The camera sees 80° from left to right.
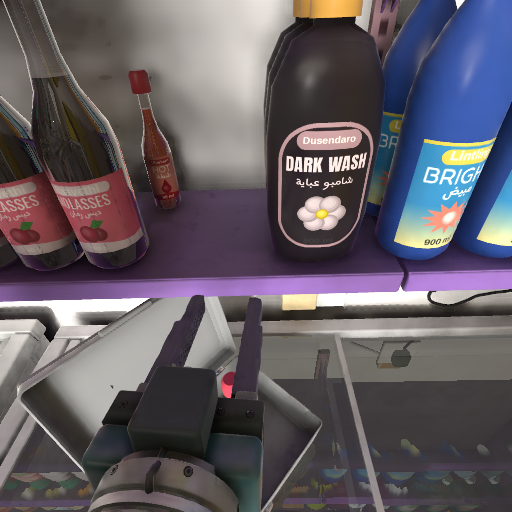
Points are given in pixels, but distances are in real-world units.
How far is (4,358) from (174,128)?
0.528 m

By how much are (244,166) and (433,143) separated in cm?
27.6

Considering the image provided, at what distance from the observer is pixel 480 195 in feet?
0.987

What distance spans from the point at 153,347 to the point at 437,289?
0.364 metres

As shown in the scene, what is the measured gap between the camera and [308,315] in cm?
68.3

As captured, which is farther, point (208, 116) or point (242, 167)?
point (242, 167)

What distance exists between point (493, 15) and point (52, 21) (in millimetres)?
443

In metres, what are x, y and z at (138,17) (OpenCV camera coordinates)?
(-0.137, -0.279, 0.357)

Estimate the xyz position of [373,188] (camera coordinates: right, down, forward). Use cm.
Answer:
(14.4, -8.3, 37.4)

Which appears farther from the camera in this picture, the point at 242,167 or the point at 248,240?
the point at 242,167

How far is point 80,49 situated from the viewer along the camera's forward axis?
0.376m

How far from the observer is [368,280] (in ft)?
1.031

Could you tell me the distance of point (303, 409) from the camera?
17.57 inches

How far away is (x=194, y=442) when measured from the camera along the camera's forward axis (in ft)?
0.415

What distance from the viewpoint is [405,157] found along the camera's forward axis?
276 millimetres

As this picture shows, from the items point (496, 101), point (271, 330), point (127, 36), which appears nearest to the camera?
point (496, 101)

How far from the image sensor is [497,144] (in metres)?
0.276

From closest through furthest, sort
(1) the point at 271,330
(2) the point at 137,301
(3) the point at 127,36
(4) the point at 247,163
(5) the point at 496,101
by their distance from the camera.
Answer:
(5) the point at 496,101, (3) the point at 127,36, (4) the point at 247,163, (1) the point at 271,330, (2) the point at 137,301

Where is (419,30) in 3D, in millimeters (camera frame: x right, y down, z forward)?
(151, -208, 281)

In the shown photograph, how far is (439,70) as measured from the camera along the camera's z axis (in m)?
0.230

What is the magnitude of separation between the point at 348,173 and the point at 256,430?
8.19 inches

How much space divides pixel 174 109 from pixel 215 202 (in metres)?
0.136

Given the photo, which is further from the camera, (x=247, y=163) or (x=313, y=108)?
(x=247, y=163)
